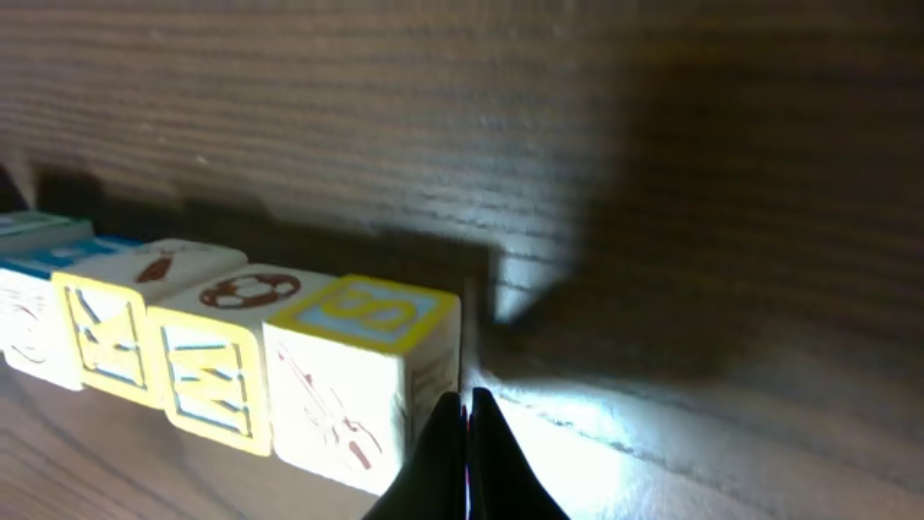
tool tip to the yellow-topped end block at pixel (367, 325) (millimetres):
29
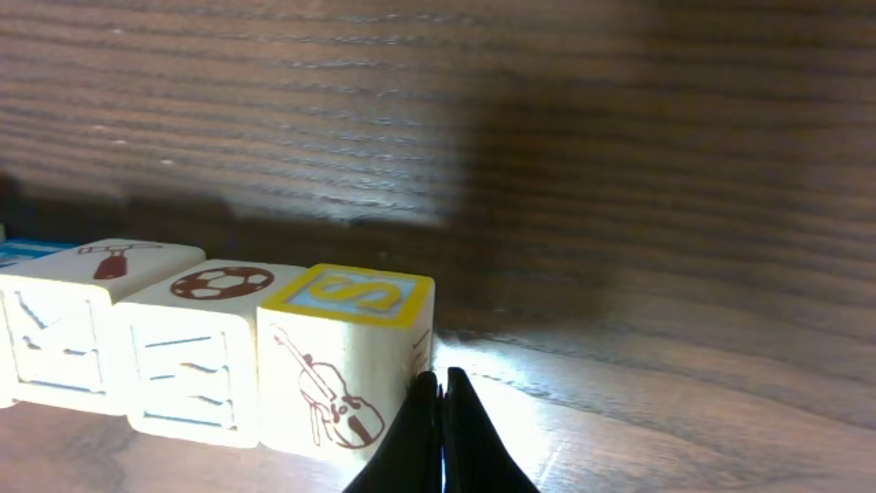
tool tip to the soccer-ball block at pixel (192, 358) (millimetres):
50
